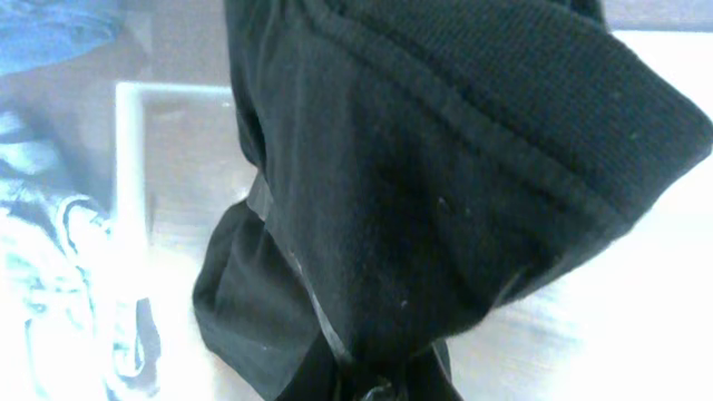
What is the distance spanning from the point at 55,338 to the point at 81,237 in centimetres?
9.9

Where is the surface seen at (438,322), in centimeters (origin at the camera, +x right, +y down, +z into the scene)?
(1.8, 2.7, 7.8)

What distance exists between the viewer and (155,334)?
0.301 metres

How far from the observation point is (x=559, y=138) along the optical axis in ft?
0.228

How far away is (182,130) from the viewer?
25.6 centimetres

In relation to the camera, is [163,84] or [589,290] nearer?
[589,290]

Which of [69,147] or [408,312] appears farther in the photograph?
[69,147]

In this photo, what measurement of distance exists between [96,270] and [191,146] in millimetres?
129

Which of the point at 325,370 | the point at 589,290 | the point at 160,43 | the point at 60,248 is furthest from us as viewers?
the point at 60,248

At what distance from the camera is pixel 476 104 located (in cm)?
7.4

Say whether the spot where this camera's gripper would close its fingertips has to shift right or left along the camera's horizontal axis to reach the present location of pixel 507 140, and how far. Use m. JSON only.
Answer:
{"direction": "right", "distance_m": 0.031}

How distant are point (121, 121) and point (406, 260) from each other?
0.279m

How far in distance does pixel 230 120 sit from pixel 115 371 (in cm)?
23.7

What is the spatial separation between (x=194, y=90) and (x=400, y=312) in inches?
9.05

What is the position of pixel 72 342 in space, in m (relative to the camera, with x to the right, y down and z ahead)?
(-0.232, 0.119, 0.296)

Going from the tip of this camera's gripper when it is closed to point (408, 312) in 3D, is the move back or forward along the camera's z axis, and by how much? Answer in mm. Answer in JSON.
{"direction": "back", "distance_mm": 18}

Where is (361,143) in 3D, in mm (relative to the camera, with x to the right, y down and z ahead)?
(2, -13, 85)

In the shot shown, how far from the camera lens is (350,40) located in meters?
0.086

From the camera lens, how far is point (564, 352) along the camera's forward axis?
18.9cm

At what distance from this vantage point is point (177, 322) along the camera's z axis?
0.947ft

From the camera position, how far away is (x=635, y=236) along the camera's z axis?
16.8cm

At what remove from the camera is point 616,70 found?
6.8 cm

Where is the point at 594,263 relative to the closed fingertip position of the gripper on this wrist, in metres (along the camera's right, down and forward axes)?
(0.119, -0.003, 0.082)

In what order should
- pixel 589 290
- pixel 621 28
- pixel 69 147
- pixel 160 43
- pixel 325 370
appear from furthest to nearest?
pixel 69 147, pixel 160 43, pixel 589 290, pixel 621 28, pixel 325 370

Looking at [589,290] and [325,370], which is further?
[589,290]

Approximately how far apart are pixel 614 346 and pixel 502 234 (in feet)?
0.513

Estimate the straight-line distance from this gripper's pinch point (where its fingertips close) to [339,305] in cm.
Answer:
2.0
